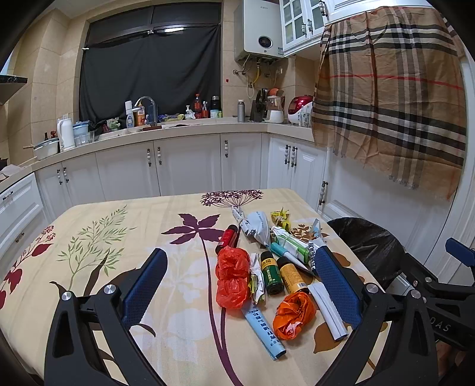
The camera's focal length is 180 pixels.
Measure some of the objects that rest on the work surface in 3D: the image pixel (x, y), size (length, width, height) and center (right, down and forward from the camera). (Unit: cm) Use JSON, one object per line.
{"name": "orange plastic bag", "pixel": [297, 309], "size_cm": [4.7, 3.8, 3.7], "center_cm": [5.8, 13.6, 15.7]}
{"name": "green bottle", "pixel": [274, 284], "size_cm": [6.5, 2.2, 2.2], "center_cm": [4.5, 11.0, 23.4]}
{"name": "red plastic bag", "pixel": [232, 267], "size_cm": [7.3, 4.3, 4.9], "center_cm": [-0.8, 10.8, 20.8]}

